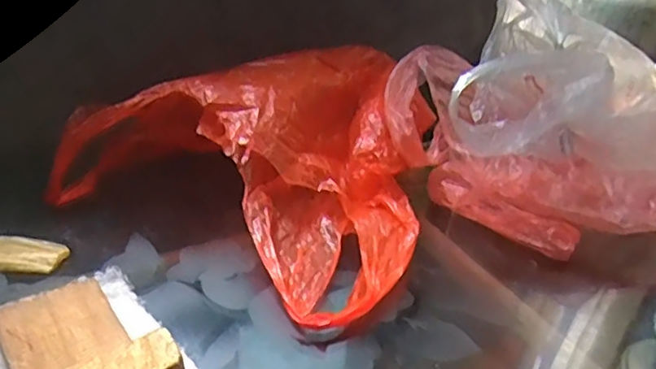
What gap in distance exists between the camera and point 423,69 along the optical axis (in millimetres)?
524

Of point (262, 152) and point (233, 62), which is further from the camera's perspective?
point (233, 62)

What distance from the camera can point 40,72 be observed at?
0.51 m

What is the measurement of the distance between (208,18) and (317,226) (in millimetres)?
244

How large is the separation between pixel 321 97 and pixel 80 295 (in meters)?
0.26

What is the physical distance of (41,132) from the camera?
1.697 ft

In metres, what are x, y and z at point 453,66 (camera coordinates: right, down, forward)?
(0.118, -0.111, 0.555)

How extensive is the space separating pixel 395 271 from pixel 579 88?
0.20 m

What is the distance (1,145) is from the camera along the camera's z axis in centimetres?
50.6

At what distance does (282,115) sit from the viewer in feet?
1.55

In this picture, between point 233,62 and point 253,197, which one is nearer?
point 253,197

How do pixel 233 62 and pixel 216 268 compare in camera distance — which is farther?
pixel 233 62

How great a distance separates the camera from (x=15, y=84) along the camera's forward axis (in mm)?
500

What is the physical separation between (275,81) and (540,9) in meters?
0.24

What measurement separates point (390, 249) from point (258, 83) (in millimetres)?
183

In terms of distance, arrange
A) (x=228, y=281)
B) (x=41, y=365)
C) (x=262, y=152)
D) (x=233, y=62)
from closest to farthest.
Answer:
1. (x=41, y=365)
2. (x=228, y=281)
3. (x=262, y=152)
4. (x=233, y=62)

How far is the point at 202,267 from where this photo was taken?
417mm

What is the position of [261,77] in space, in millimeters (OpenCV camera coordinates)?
(-57, -92, 511)

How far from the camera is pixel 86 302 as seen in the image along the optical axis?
347 mm

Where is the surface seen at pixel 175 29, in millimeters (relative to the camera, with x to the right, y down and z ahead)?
(-143, -145, 554)

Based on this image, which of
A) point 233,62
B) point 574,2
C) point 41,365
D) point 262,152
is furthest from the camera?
point 574,2

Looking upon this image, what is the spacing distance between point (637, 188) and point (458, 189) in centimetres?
14.3

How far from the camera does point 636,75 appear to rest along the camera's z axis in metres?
0.65
